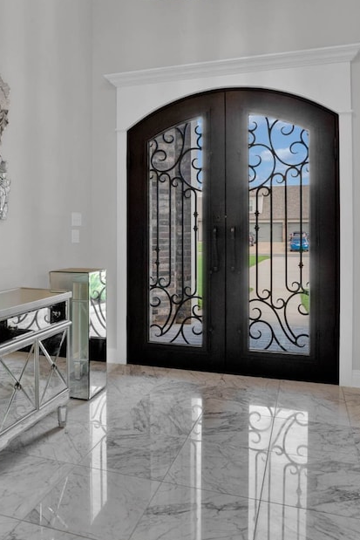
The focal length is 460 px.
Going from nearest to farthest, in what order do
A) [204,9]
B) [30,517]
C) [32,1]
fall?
[30,517], [32,1], [204,9]

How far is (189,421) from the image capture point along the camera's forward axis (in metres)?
2.91

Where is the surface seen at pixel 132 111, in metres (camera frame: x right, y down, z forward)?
(-0.40, -1.36, 3.84)

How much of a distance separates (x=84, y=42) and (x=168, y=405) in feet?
9.90

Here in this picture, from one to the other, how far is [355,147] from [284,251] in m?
0.93

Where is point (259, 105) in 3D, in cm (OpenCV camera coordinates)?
(63, -131, 360)

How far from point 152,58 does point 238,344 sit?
249cm

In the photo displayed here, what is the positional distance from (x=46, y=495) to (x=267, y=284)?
223cm

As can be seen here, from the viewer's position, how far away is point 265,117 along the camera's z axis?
11.8 feet

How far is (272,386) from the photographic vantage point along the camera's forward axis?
11.7 feet

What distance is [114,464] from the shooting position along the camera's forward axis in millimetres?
2376

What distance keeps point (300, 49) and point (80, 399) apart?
3036 millimetres

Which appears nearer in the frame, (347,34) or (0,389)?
(0,389)

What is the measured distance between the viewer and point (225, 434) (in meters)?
2.73

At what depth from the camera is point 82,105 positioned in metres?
3.81

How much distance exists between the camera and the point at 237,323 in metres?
3.79

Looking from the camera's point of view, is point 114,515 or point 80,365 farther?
point 80,365

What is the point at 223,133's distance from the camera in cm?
367

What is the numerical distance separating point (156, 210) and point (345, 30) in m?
1.99

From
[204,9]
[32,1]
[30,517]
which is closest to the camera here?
[30,517]

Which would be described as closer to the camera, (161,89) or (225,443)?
(225,443)

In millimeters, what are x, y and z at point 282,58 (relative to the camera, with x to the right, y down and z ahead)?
(788, -1619, 3458)

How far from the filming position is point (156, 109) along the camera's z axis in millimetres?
3801
